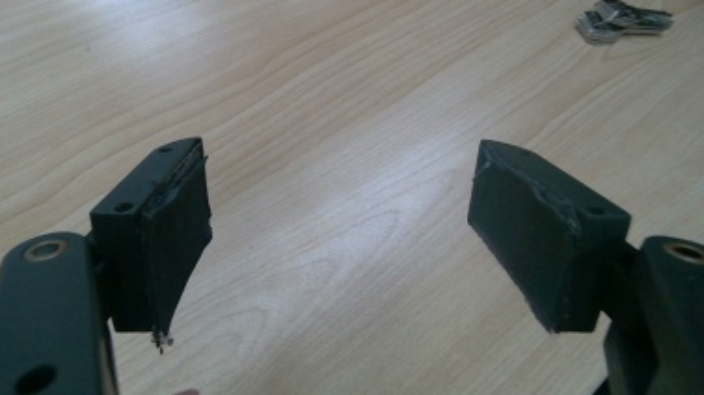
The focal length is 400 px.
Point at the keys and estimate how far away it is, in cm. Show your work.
Position in the image: (621, 21)
Endpoints: (576, 21), (673, 21)
Apparent size = 673 - 576 = 97 px
Physical size ~ 6.1 cm
Depth = focal length * physical size / apparent size = 400 * 6.1 / 97 = 25.2 cm
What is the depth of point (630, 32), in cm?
26.5
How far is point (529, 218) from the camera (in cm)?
8.5
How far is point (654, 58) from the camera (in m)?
0.25
